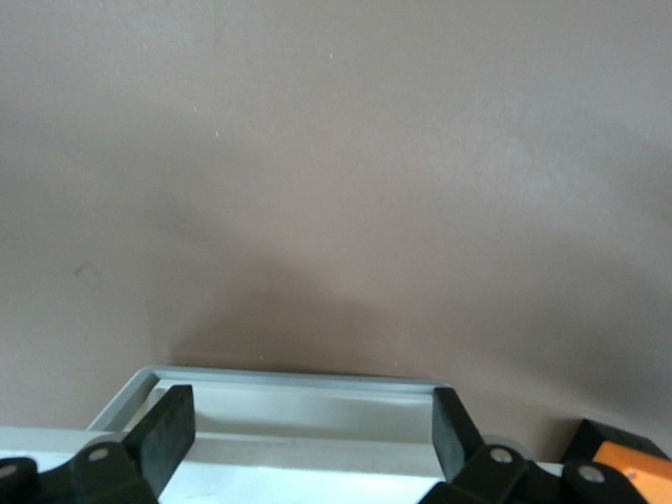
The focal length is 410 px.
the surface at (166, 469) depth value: 4.9 in
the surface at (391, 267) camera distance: 13.9 in
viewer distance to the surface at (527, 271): 13.8 in
